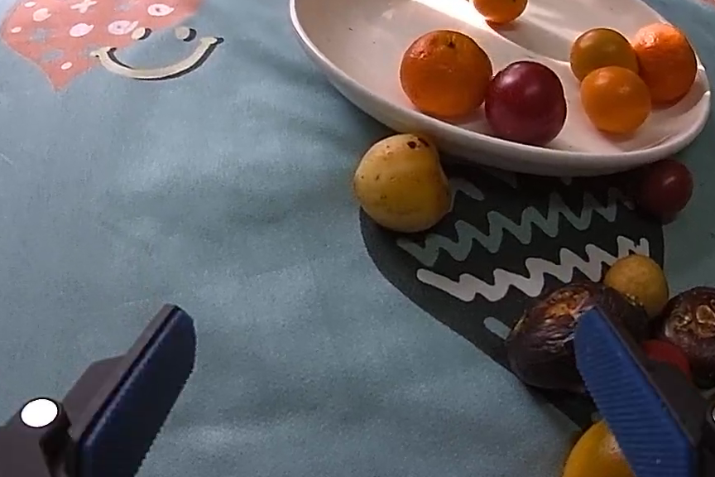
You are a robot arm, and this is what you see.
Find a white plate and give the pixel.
<326, 24>
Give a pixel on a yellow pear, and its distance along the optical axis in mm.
<402, 183>, 190 mm
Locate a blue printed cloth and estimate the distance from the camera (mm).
<53, 181>, 199 mm
